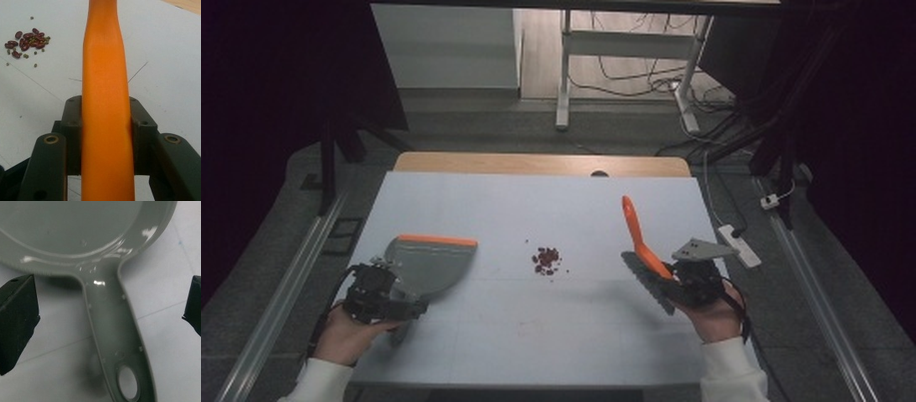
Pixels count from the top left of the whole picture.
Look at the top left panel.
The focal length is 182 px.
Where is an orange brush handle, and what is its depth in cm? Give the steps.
Pixel: (107, 105)
Edge pixels: (81, 101), (129, 99)
Size in the image = sqrt((129 - 81)^2 + (101 - 99)^2) = 48 px
Actual size: about 2.4 cm
Distance = focal length * actual size / size in the image = 182 * 2.4 / 48 = 9.1 cm
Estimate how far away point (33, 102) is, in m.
0.23
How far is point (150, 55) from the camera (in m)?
0.27
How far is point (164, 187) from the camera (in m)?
0.07
